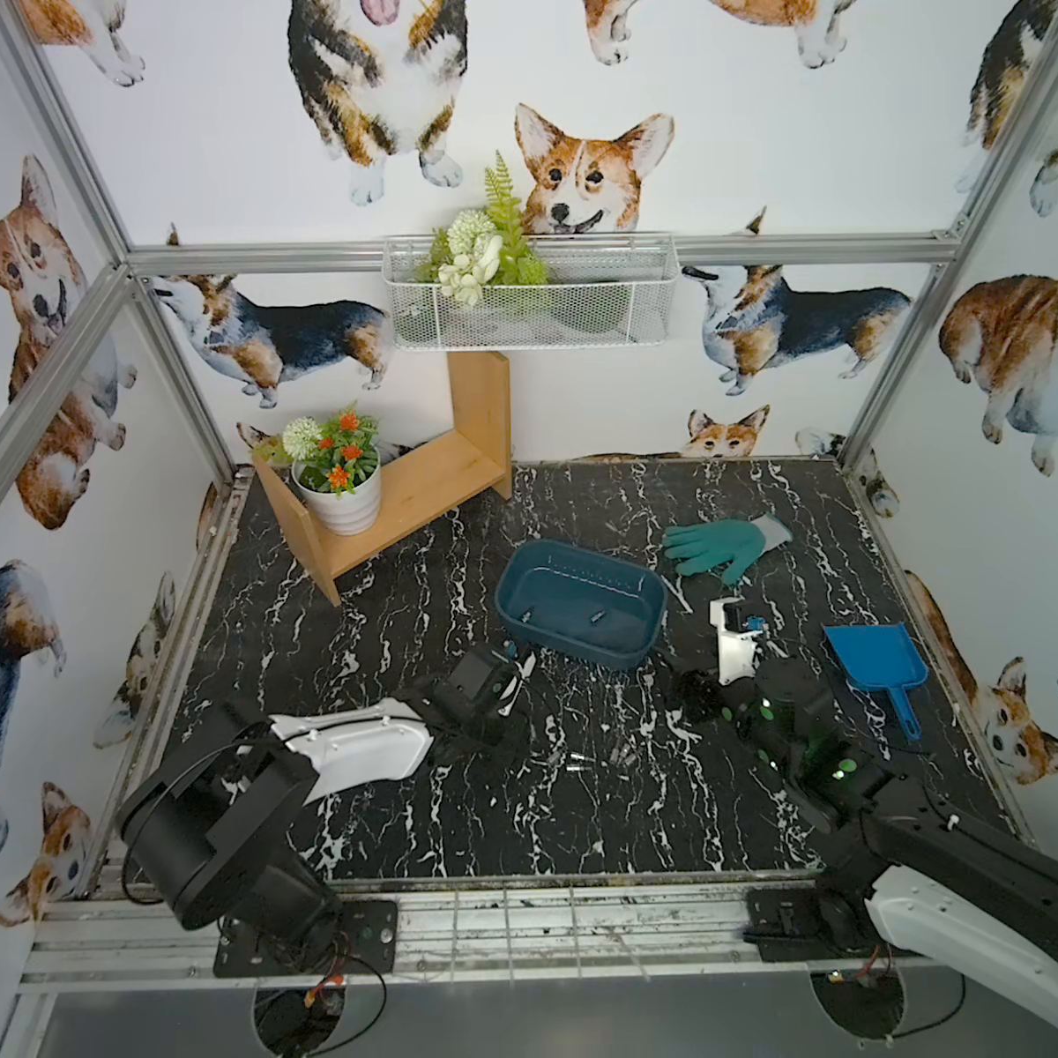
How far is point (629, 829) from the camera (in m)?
0.83
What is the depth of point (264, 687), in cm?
96.0
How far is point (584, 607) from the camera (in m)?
1.04
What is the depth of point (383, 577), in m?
1.08
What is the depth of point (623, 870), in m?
0.80
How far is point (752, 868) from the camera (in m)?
0.80
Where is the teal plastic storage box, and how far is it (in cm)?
(584, 605), 105.3 cm
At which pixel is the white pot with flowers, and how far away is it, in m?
(336, 465), 0.941 m
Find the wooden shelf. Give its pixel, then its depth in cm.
(423, 485), 113.8 cm
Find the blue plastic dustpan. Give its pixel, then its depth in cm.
(875, 657), 97.8 cm
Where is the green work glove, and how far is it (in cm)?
(697, 548), 109.8 cm
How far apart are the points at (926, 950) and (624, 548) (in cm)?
65.1
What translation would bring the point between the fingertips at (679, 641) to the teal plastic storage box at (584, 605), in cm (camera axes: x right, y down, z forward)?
-9.6, -1.8, 21.9
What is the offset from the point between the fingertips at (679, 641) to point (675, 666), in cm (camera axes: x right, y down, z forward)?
-2.8, 1.2, -9.4
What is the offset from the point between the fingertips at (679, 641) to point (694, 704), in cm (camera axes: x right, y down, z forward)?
-0.7, 5.3, -9.4
